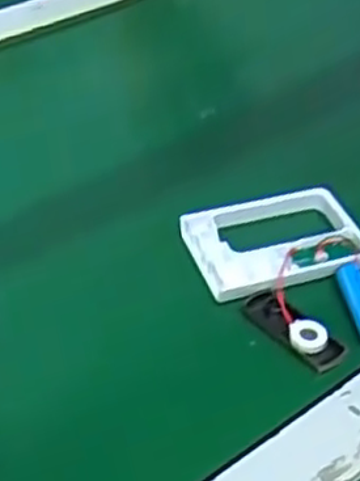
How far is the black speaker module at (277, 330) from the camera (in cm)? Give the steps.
Edge pixels: (248, 298), (338, 364)
Actual size ≈ 5.9 cm
Apparent size = √((338 - 248)² + (364 - 298)²) = 112 px
Focal length ≈ 860 px
Depth = focal length × actual size / apparent size = 860 × 5.9 / 112 = 45.3 cm
